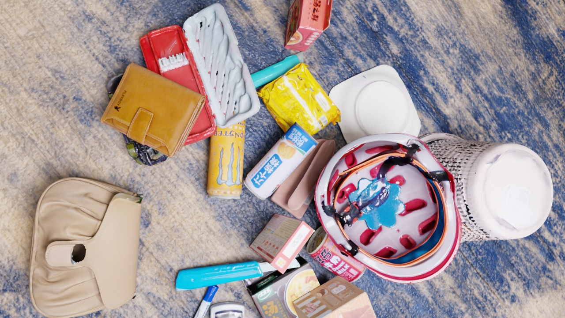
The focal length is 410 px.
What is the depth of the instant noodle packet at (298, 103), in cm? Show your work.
Opposite edges: (280, 76), (318, 131)
Real span across the view: about 12.0 cm
Span in pixels = sqrt((318 - 280)^2 + (131 - 76)^2) = 67 px
Distance from the camera = focal length * real span / span in pixels = 410 * 12.0 / 67 = 73.4 cm
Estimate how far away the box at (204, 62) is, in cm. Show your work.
Opposite edges: (166, 26), (213, 134)
Real span across the view: about 18.8 cm
Span in pixels = sqrt((213 - 166)^2 + (134 - 26)^2) = 118 px
Distance from the camera = focal length * real span / span in pixels = 410 * 18.8 / 118 = 65.3 cm
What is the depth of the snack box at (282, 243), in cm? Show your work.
Opposite edges: (302, 220), (268, 262)
Real span across the view: about 8.6 cm
Span in pixels = sqrt((302 - 268)^2 + (262 - 220)^2) = 54 px
Distance from the camera = focal length * real span / span in pixels = 410 * 8.6 / 54 = 65.3 cm
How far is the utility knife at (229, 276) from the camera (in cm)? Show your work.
Opposite edges: (175, 281), (296, 259)
Real span across the view: about 20.4 cm
Span in pixels = sqrt((296 - 175)^2 + (281 - 259)^2) = 123 px
Distance from the camera = focal length * real span / span in pixels = 410 * 20.4 / 123 = 68.0 cm
